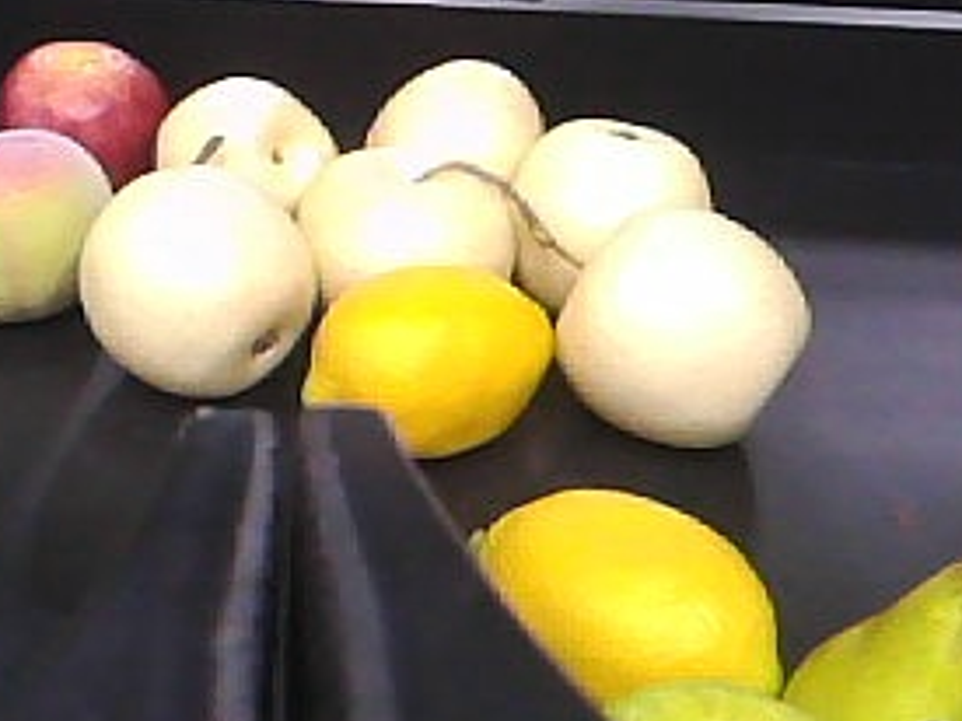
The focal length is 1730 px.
the apple at <194, 264> breadth: 0.082 meters.
